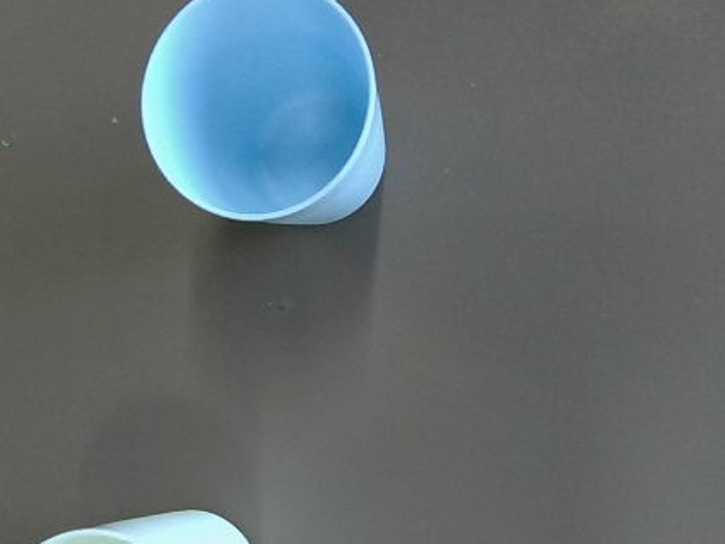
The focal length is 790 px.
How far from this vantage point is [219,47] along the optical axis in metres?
0.28

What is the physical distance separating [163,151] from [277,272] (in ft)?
0.28

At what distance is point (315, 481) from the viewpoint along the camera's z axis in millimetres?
318

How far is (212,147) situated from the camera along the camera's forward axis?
297mm

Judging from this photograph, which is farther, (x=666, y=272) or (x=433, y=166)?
(x=433, y=166)

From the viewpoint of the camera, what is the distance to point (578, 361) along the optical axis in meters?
0.30

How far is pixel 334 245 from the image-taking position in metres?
0.33

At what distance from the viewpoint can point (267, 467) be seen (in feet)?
1.06

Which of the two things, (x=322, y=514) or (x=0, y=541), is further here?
(x=0, y=541)

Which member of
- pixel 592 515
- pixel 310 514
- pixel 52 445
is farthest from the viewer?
pixel 52 445

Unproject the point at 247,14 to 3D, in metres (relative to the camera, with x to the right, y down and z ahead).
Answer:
(-0.038, -0.085, 0.267)

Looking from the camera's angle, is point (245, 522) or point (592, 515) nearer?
point (592, 515)

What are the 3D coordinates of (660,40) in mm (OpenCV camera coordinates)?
(114, -89, 309)

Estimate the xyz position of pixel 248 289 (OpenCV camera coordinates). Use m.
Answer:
(-0.048, 0.008, 0.331)

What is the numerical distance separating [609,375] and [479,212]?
80mm

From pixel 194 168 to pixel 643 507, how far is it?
206 millimetres

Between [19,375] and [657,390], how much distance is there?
0.878 ft

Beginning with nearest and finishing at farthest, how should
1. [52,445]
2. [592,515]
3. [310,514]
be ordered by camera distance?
[592,515] → [310,514] → [52,445]

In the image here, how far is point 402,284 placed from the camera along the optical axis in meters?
0.32

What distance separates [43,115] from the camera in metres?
0.36

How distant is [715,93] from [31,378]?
0.30 m

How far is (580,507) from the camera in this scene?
0.977ft

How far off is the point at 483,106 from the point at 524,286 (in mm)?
74
